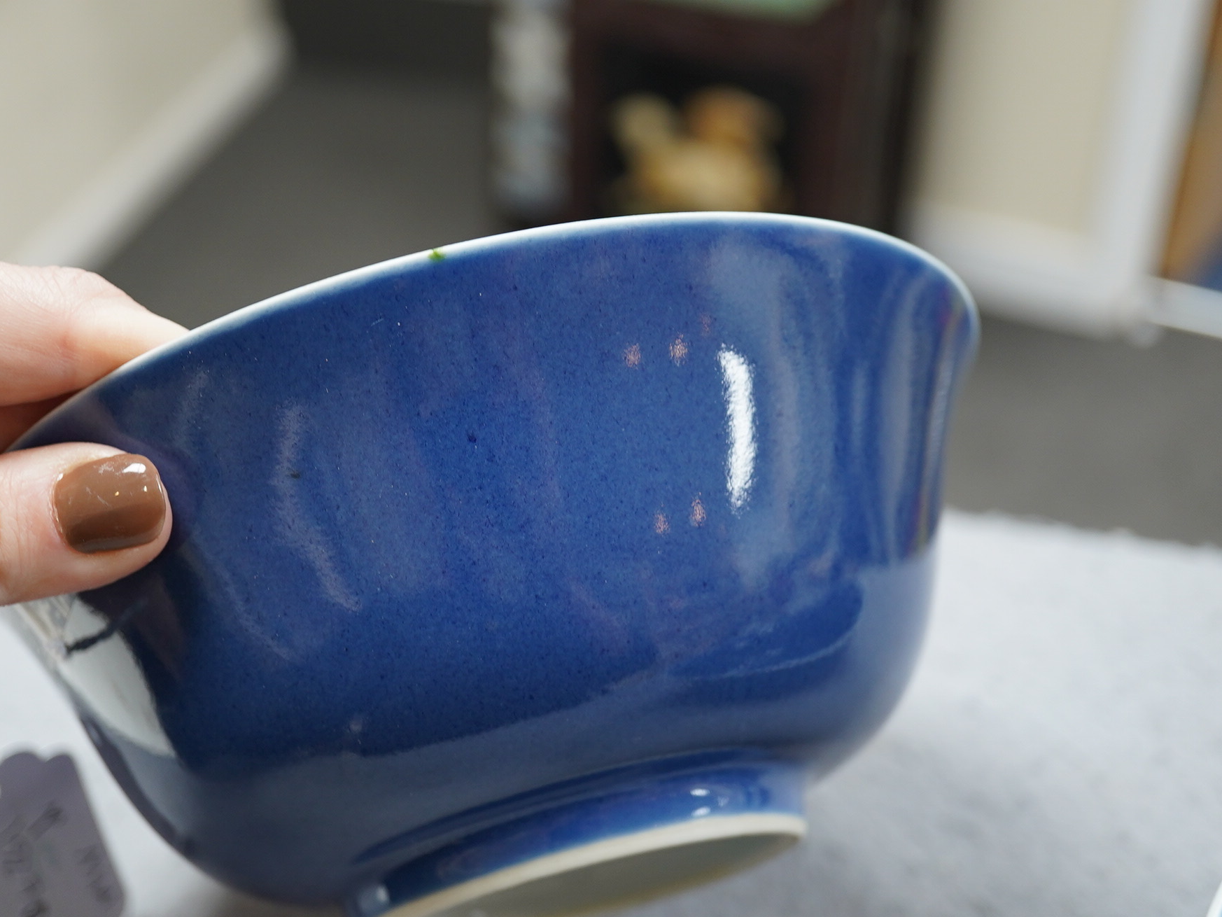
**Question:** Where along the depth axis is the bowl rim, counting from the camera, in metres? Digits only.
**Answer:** 0.286

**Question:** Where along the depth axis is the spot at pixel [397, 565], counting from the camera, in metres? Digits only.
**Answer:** 0.298

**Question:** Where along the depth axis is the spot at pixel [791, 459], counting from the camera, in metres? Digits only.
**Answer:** 0.314

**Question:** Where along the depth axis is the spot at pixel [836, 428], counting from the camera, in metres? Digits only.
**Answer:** 0.318

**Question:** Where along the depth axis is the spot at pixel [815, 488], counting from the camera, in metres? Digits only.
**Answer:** 0.318

